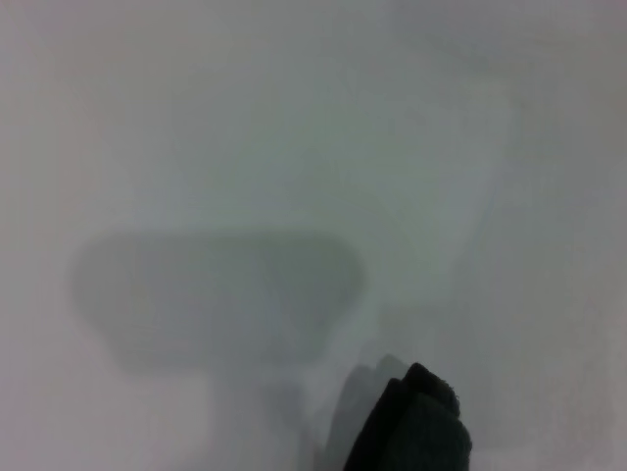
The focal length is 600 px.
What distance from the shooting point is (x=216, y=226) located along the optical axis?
23.2cm

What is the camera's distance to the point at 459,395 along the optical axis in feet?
0.720

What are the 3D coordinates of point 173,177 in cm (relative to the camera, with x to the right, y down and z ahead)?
(-5.3, -2.4, 23.6)

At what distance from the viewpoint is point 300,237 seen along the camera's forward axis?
0.233 metres

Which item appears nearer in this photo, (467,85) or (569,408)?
(569,408)

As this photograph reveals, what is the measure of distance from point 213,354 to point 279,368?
0.082 ft

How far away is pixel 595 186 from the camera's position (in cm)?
24.7

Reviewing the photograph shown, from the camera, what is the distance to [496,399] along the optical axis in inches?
8.69

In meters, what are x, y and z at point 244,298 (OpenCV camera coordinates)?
(-0.024, 0.023, 0.225)

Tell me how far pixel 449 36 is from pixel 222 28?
0.098 m

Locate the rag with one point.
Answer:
(411, 426)

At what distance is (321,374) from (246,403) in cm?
2.9

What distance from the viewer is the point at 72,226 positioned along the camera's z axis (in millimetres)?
228

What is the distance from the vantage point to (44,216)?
229 mm

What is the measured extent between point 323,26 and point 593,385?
18.0cm

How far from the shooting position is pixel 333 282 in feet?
0.751
